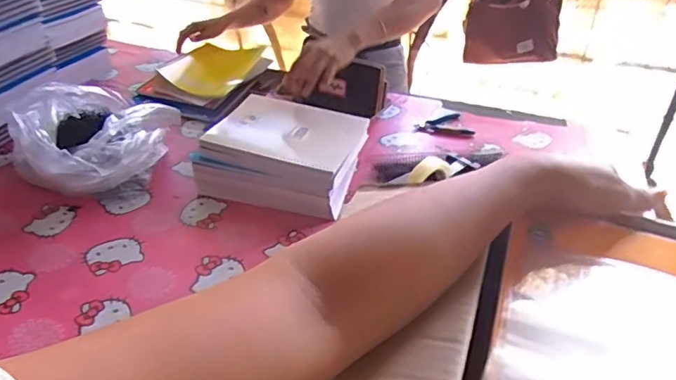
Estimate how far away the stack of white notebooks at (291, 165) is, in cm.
97.0
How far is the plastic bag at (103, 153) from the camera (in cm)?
96.5
